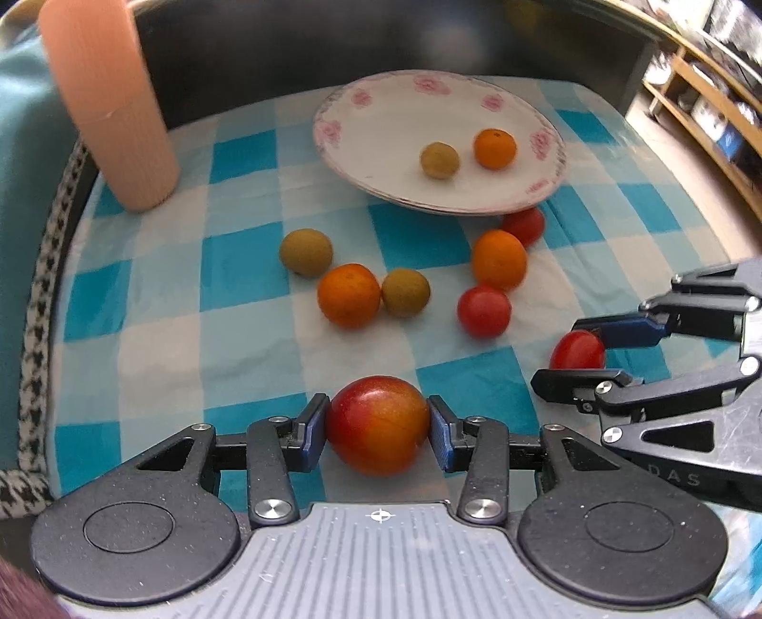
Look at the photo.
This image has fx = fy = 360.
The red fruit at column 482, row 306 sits 17.5 centimeters from the camera.
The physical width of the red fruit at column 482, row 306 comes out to 2.9 centimeters.
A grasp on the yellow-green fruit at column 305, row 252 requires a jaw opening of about 3.0 centimeters.
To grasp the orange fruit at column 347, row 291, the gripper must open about 3.2 centimeters.
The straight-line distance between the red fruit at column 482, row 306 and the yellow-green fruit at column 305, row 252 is 9.7 centimeters.
